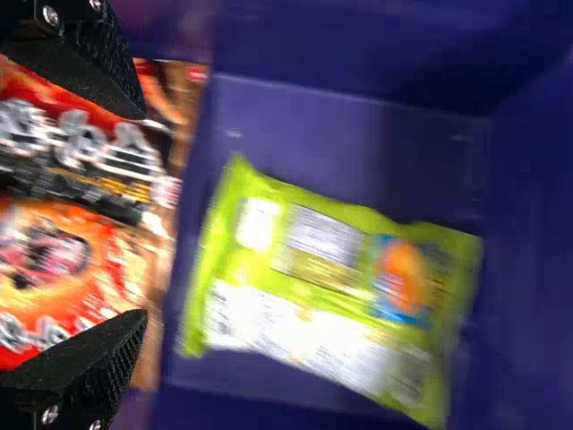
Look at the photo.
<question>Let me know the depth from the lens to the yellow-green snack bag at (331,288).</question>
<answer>around 28.2 cm</answer>
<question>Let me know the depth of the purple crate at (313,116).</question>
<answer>around 35.6 cm</answer>
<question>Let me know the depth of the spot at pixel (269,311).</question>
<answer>around 27.6 cm</answer>
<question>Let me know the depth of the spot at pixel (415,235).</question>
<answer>around 31.4 cm</answer>
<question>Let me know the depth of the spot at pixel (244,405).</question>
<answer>around 31.6 cm</answer>
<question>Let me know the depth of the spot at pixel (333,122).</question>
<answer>around 35.6 cm</answer>
